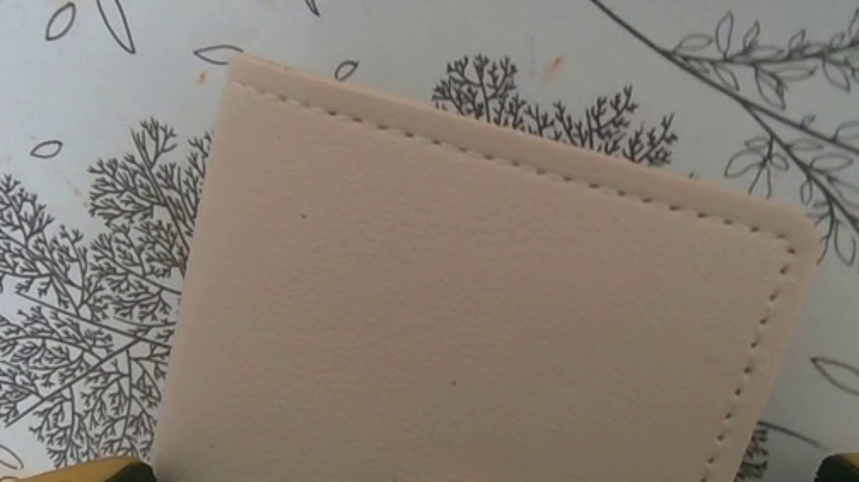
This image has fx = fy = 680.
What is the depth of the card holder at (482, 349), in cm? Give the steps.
Actual size ~ 7.2 cm
Edge pixels: (173, 353), (738, 466)
Apparent size = sqrt((738 - 173)**2 + (466 - 353)**2) = 576 px
Depth = focal length * actual size / apparent size = 680 * 7.2 / 576 = 8.5 cm
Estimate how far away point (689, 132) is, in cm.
9.1
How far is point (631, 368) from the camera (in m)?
0.077
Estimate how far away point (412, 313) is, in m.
0.080
